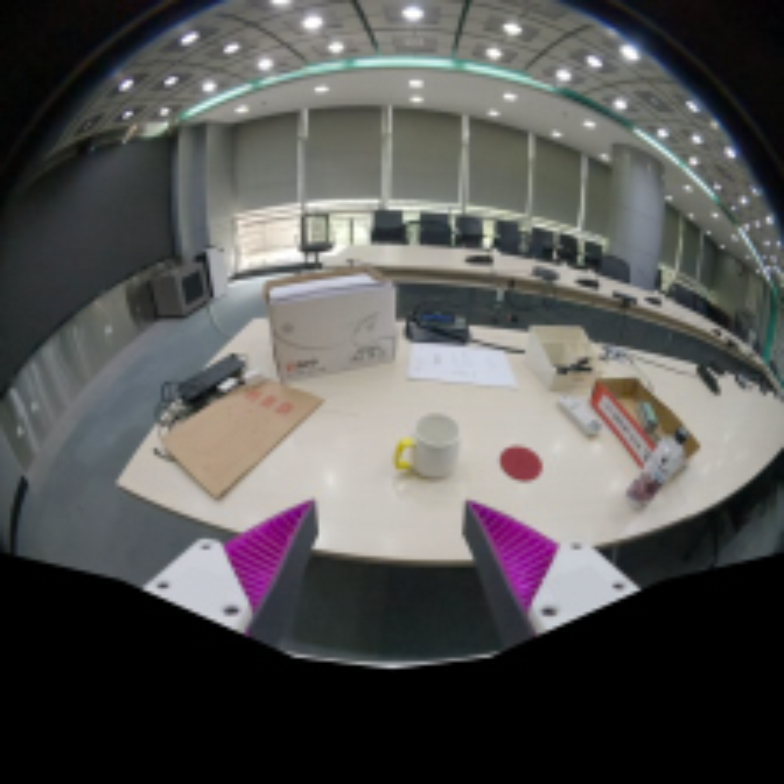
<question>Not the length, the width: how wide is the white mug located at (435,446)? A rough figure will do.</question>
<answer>approx. 10 cm</answer>
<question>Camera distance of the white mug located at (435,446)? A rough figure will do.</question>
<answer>approx. 48 cm</answer>
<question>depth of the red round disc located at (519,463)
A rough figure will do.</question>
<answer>approx. 55 cm</answer>
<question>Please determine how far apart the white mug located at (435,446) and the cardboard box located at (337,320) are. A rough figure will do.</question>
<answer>approx. 40 cm</answer>
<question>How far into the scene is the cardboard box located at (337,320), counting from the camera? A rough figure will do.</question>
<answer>approx. 71 cm</answer>
